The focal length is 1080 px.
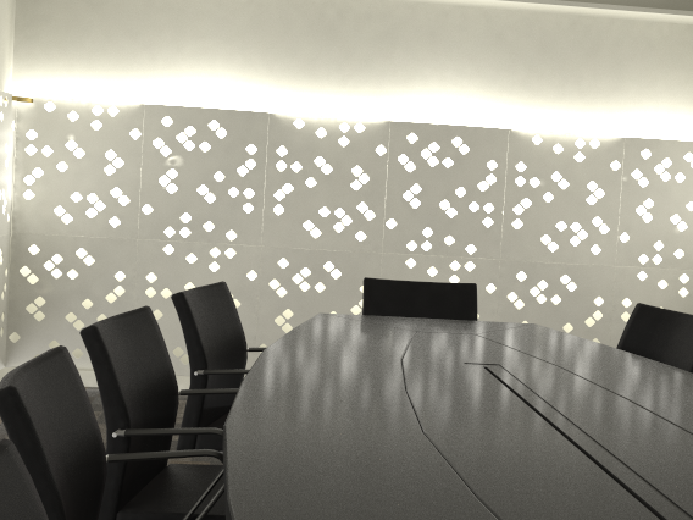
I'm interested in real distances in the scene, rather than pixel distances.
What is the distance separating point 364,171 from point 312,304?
2.30 ft

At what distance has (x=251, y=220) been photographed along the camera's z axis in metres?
5.30

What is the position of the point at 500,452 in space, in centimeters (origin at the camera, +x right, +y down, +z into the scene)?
(26, 32, 179)

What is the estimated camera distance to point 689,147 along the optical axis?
5.41m

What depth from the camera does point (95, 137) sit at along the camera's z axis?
522 cm

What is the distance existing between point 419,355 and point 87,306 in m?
3.01

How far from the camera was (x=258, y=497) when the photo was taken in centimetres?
146

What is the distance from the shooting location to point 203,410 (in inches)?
120

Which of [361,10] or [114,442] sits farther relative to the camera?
[361,10]

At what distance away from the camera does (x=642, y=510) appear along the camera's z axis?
4.93 ft

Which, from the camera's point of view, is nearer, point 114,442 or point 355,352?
point 114,442

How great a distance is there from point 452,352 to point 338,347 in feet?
0.99

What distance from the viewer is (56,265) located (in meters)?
5.23

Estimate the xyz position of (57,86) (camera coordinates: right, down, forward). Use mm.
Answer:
(-1410, -851, 5317)

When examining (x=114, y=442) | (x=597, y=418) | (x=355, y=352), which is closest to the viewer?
(x=597, y=418)

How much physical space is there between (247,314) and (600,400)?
320 centimetres

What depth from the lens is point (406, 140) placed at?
17.4ft

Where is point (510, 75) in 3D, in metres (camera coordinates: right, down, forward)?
(0.84, -0.94, 5.48)

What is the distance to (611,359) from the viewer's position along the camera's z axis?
9.55 ft

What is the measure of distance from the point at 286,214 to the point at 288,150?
310mm

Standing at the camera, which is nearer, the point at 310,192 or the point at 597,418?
the point at 597,418

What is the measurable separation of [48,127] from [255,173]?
101cm

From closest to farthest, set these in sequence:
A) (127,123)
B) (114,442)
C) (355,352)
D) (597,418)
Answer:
1. (597,418)
2. (114,442)
3. (355,352)
4. (127,123)
